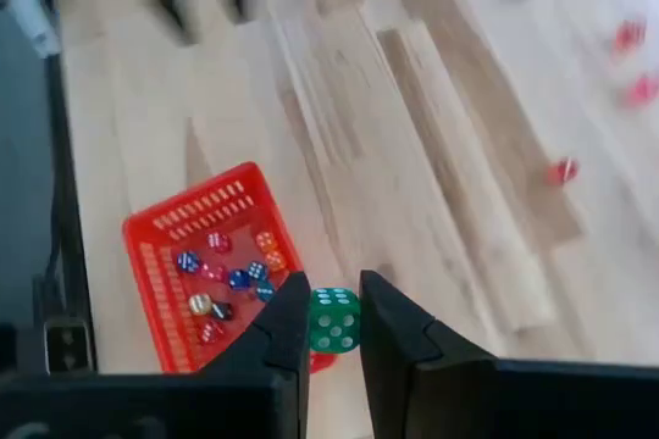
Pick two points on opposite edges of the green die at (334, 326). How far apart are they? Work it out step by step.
True size ≈ 1.6 cm
Opposite edges: (334, 288), (334, 354)
Size in the image = 354 − 288 = 66 px
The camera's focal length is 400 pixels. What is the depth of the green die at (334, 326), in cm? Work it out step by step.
Depth = focal length × true size / size in the image = 400 × 1.6 / 66 = 9.7 cm
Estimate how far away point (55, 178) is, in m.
0.388
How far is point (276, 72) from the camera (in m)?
0.377
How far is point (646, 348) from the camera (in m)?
0.272
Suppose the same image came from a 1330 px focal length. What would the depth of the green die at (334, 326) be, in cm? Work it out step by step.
Depth = focal length × true size / size in the image = 1330 × 1.6 / 66 = 32.2 cm
